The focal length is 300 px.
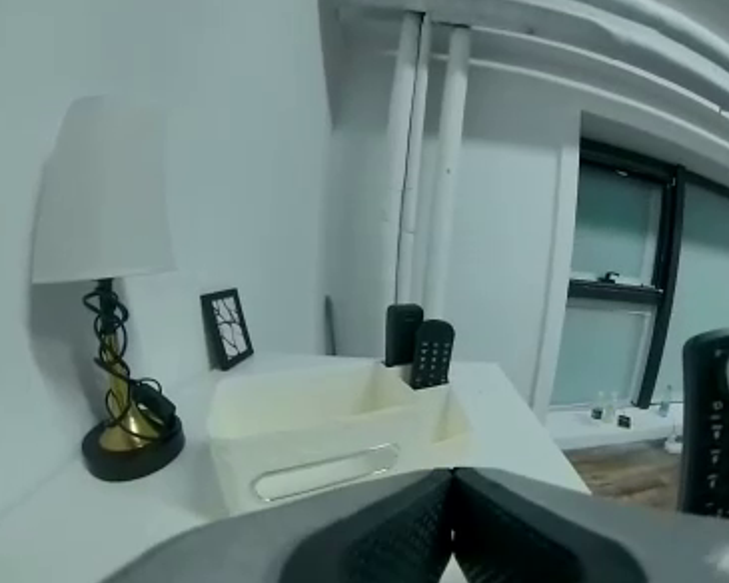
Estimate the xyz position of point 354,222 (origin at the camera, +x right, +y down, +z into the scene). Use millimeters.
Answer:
(-48, -299, 1336)

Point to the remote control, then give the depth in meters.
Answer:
(724, 430), 0.057 meters

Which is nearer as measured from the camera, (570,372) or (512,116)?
(512,116)

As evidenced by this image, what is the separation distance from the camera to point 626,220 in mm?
1407

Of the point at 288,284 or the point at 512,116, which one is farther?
the point at 512,116

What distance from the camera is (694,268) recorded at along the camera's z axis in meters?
1.288

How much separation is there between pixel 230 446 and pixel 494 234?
1294 mm

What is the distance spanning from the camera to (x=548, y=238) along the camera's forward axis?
121.1cm

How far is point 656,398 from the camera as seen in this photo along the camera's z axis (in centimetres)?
141.3

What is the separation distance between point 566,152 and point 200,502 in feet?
5.409

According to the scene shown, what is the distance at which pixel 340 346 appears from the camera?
142.0cm

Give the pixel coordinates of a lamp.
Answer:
[104,250]

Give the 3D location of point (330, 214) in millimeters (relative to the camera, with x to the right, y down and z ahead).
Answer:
(-153, -334, 1347)

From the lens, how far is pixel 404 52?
3.396 ft

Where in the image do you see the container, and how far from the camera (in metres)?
(324, 430), 0.223 metres

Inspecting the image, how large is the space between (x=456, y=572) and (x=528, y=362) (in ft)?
4.413

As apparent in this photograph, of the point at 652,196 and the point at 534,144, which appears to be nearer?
the point at 534,144

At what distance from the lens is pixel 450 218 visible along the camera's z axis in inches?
42.93

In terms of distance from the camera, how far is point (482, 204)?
4.075ft

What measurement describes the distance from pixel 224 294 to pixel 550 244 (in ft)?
4.232
